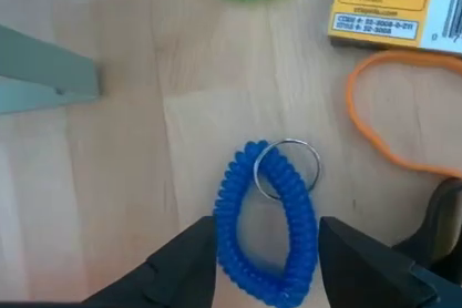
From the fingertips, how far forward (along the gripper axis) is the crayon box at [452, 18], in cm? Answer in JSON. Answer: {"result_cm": 2.3}
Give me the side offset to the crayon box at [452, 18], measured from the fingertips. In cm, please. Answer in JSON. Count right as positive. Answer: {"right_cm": 5.7}
